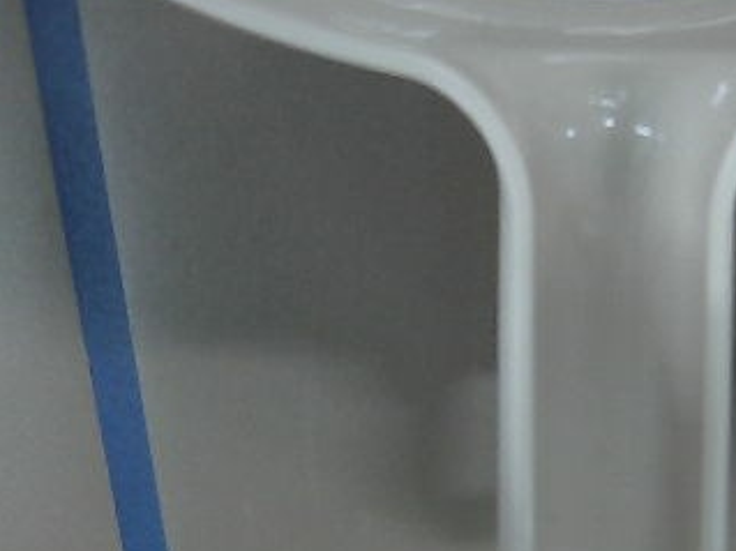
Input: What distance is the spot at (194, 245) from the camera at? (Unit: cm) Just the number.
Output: 22.0
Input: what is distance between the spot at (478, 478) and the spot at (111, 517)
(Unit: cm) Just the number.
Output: 7.9
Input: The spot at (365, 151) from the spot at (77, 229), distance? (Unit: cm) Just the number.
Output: 5.9
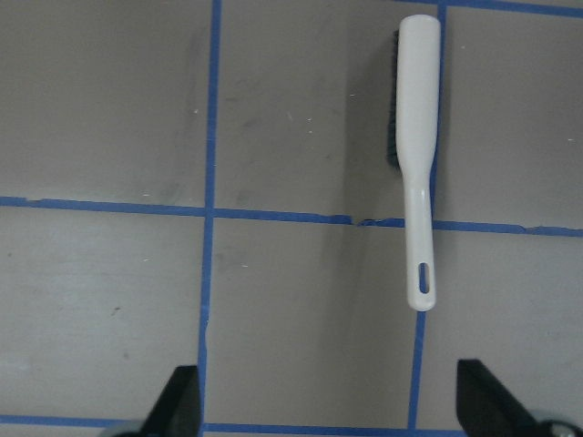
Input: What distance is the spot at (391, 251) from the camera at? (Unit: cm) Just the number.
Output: 46.3
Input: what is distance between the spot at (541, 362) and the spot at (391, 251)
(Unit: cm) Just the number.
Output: 21.9
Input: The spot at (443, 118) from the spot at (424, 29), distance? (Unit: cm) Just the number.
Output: 9.8
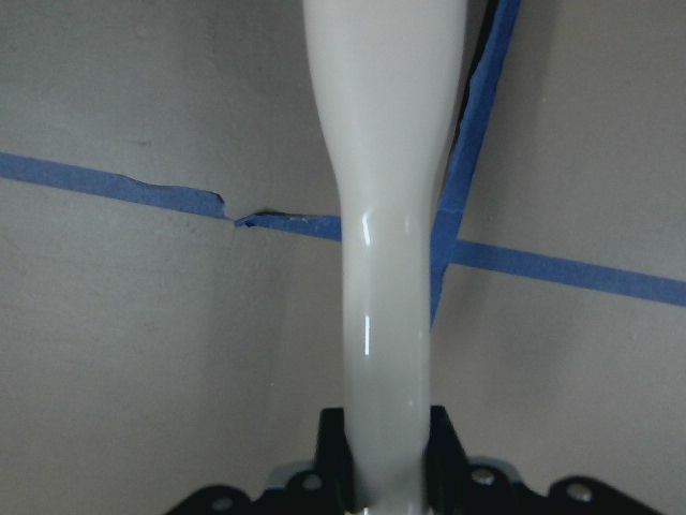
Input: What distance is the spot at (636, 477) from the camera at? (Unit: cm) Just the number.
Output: 22.3
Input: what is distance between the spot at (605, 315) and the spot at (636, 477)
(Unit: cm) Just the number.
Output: 8.7
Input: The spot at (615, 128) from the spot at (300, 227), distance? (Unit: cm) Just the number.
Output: 11.5
